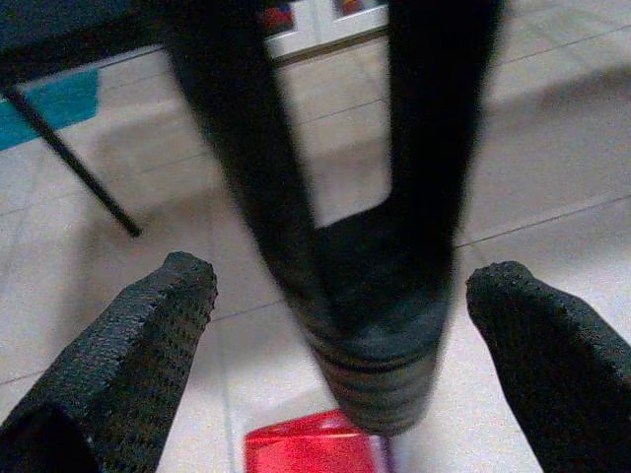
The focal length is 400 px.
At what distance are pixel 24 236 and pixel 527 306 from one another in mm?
1260

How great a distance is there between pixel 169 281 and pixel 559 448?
0.080 metres

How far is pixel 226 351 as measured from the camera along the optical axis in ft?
2.542

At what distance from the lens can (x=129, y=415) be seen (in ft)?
0.213

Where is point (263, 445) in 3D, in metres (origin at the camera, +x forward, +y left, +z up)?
(0.674, 0.087, -0.368)

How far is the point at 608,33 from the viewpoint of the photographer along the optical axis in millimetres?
1056

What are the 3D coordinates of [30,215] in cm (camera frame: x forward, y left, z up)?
(108.4, 77.8, 3.9)

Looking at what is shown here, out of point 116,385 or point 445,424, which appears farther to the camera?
point 445,424

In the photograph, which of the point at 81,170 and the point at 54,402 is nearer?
the point at 54,402

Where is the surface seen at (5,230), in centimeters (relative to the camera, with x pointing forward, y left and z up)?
(107.0, 83.4, -0.1)

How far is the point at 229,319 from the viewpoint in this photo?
0.811 m

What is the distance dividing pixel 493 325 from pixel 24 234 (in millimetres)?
1255

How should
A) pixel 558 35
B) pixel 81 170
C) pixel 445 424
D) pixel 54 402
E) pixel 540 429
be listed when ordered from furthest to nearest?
pixel 558 35 → pixel 81 170 → pixel 445 424 → pixel 540 429 → pixel 54 402

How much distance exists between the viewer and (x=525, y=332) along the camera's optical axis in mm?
81

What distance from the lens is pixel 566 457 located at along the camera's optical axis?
0.233ft

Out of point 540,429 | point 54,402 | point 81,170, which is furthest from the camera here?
point 81,170

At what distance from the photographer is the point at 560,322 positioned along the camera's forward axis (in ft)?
0.235

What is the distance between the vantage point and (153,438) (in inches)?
2.87

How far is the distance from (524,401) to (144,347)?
0.076 metres

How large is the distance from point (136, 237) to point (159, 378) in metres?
0.982

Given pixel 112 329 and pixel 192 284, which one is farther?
pixel 192 284

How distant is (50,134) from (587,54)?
4.170ft

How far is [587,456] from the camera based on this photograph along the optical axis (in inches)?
2.64
